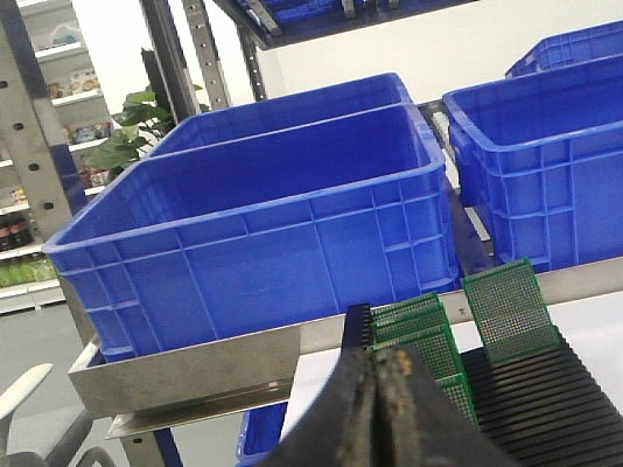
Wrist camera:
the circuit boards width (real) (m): 0.057
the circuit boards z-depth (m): 0.473
